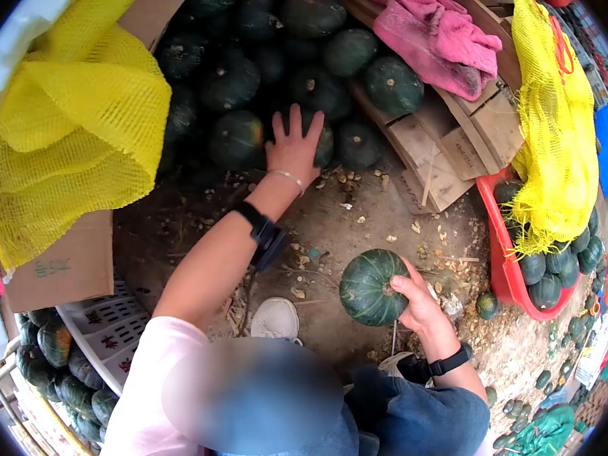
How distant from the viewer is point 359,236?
1.661 ft

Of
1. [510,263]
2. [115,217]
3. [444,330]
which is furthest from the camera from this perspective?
[115,217]

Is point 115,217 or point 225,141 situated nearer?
point 225,141

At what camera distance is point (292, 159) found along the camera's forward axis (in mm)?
338

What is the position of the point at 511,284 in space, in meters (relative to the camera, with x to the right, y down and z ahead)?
(0.430, 0.120, 0.329)

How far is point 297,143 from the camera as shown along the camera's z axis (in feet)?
1.13

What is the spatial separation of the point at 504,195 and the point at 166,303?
0.59 meters

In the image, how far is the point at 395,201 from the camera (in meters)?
0.51

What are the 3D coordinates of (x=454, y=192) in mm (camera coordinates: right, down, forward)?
(287, -66, 376)

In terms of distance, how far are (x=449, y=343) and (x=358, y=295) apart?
0.17 m

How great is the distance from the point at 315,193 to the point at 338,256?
0.15m

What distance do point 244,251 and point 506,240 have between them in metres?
0.46

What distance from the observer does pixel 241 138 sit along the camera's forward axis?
0.34m

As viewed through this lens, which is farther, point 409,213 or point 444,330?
point 409,213

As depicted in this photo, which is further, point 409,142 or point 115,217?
point 115,217

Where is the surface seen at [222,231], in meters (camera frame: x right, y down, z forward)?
(-0.098, 0.005, 0.271)

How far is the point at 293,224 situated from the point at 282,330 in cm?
22.8

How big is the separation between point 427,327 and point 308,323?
28.1 centimetres

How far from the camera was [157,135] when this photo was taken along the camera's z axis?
0.533ft

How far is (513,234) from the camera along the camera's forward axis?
0.33 meters

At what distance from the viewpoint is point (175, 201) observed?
485 millimetres

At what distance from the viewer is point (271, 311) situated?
466mm

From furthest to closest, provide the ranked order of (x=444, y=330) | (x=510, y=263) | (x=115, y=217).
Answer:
(x=115, y=217)
(x=510, y=263)
(x=444, y=330)
